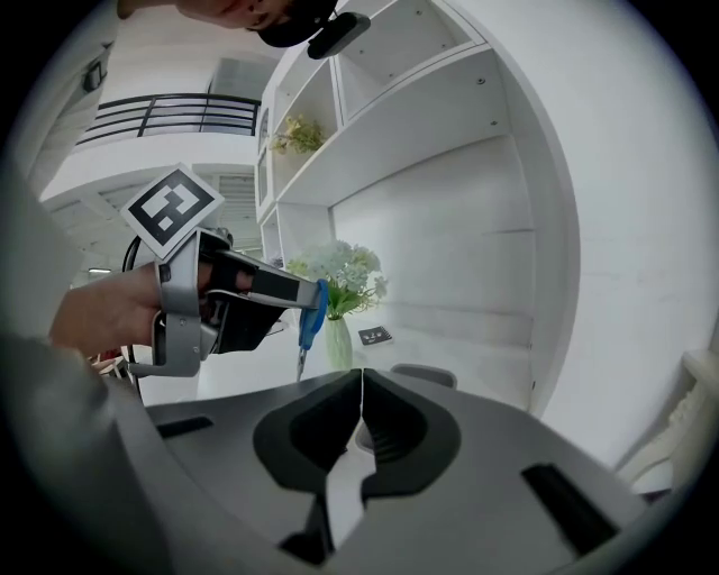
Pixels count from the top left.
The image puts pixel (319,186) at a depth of 50.9 cm.
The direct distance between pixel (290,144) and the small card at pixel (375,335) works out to 69.3 cm.
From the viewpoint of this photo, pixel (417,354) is 37.5 cm away.
